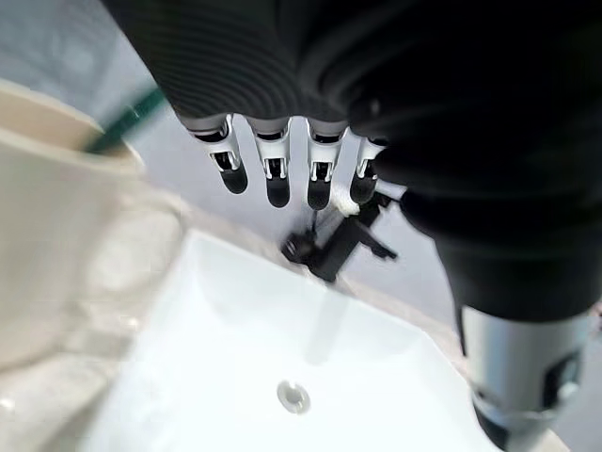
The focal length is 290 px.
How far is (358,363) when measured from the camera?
0.494 meters

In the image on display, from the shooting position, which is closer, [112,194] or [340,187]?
[112,194]

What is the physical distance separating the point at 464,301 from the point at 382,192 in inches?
17.23

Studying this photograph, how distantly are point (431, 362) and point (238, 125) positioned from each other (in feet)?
1.649

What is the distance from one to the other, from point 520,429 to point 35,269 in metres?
0.240

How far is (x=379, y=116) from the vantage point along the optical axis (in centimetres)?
6.0

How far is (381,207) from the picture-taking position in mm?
484

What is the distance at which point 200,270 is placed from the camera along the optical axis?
0.339 m

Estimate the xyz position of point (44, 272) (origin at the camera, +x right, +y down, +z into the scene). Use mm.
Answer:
(-163, 17, 180)

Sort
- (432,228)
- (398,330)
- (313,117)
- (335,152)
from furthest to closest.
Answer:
(398,330), (335,152), (313,117), (432,228)

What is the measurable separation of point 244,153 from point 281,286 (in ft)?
0.738

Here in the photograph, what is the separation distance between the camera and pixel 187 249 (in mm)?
337

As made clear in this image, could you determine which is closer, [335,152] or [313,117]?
[313,117]

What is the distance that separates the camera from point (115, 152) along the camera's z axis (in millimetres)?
175

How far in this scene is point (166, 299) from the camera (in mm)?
263

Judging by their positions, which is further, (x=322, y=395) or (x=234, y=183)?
(x=322, y=395)

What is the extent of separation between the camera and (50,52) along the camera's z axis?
374mm

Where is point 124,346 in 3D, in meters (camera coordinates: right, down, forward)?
(-0.129, 0.071, 0.205)

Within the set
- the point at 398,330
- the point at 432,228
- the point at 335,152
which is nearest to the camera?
the point at 432,228

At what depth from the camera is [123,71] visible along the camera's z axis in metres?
0.399

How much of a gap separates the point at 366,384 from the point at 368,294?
16.0 cm

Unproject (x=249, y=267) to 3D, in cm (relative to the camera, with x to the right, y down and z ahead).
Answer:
(-8.4, 3.4, 42.1)

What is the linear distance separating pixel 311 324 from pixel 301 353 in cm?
4.8
